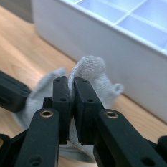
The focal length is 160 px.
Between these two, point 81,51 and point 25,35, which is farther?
point 25,35

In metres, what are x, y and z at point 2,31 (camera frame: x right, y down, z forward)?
(-0.129, -0.083, 0.231)

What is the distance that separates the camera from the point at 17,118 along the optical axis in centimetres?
14.1

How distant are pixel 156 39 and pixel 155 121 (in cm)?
15.7

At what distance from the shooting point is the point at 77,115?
3.35 inches

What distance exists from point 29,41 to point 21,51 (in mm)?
25

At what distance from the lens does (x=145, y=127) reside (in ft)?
0.61

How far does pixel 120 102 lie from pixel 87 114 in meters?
0.13

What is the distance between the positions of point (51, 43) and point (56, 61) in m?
0.03

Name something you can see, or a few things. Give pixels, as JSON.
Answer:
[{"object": "sock", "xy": [92, 69]}]

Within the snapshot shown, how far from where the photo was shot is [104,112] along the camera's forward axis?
7.4cm

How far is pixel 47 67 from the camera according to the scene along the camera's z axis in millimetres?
208

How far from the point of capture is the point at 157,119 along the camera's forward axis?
0.643ft

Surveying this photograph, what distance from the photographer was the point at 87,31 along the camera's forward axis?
175mm

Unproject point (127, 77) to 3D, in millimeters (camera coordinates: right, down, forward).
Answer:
(48, -7, 182)

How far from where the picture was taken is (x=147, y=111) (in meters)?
0.20

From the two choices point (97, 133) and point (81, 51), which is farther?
point (81, 51)

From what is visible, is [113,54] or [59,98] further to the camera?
[113,54]
